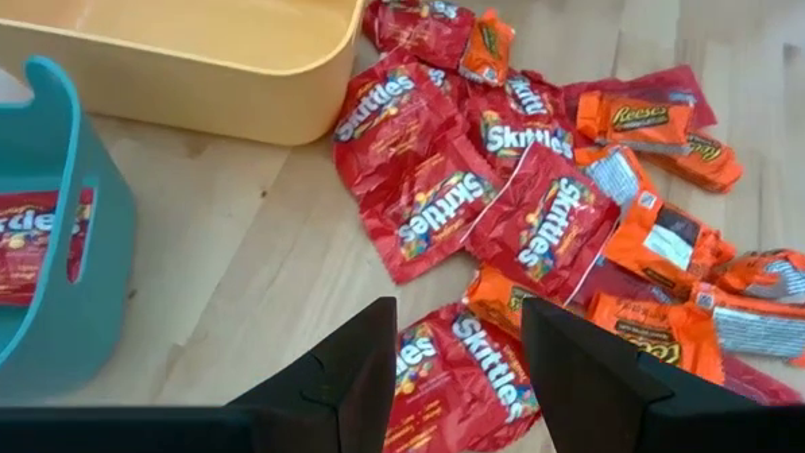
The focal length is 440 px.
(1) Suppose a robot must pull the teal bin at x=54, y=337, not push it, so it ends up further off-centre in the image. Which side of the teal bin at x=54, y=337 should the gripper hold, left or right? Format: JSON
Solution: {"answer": "left"}
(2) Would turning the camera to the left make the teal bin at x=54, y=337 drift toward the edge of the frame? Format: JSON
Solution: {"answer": "no"}
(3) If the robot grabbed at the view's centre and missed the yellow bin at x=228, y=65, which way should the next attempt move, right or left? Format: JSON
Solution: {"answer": "left"}
